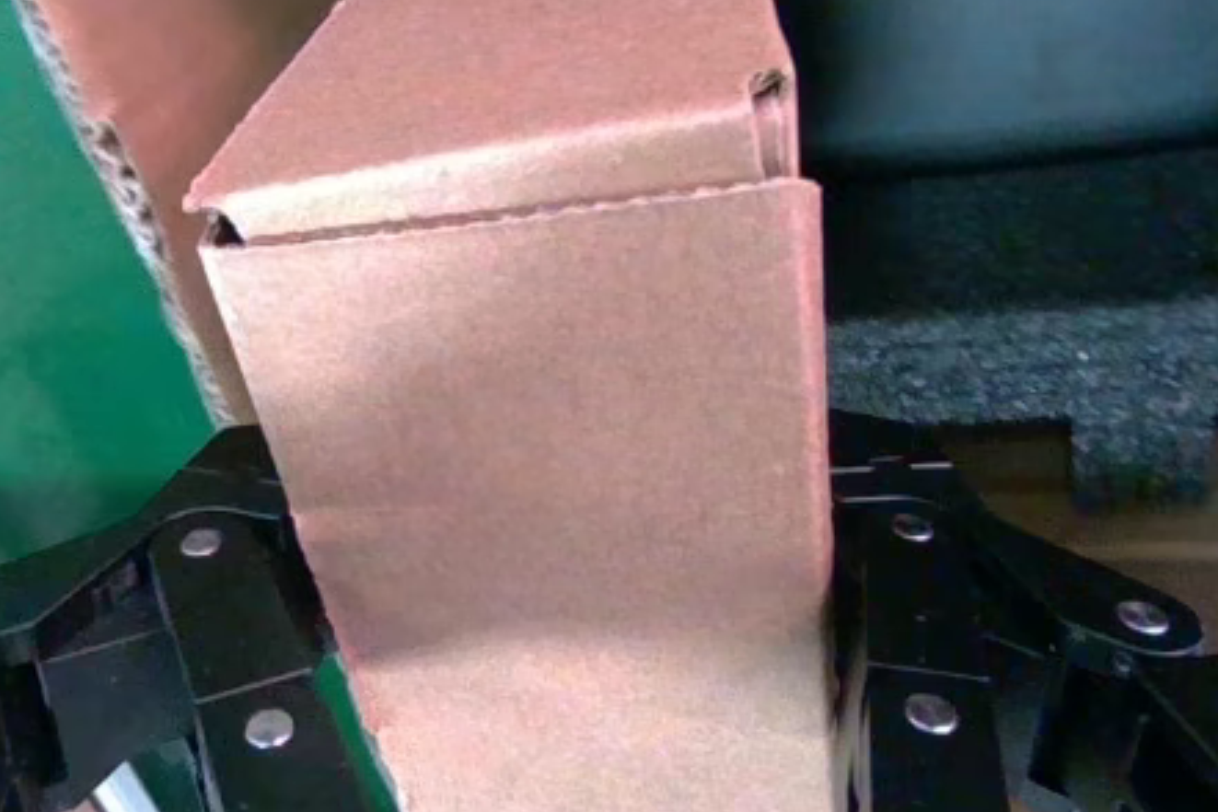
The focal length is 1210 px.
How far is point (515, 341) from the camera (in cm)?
11.1
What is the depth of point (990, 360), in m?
0.355
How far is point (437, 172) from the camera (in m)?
0.104
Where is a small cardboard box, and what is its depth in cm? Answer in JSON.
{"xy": [504, 191], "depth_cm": 10.4}
